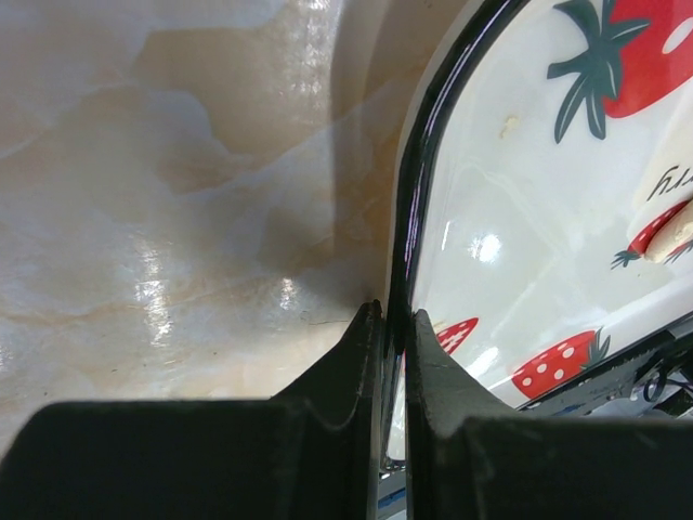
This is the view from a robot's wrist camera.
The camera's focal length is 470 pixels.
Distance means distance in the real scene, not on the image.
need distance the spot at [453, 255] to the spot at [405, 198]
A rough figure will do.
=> Looks like 39 mm.
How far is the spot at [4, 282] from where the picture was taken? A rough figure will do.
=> 91 mm from the camera.
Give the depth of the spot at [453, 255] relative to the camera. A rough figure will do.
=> The spot at [453, 255] sits about 146 mm away.
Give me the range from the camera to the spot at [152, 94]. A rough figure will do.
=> I'd estimate 77 mm.
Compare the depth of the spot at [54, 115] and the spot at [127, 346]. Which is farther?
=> The spot at [127, 346], it's more distant.
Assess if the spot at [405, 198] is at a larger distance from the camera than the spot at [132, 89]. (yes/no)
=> Yes
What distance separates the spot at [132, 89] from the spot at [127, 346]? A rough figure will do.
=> Close to 66 mm.
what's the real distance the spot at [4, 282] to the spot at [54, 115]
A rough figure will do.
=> Just about 36 mm.
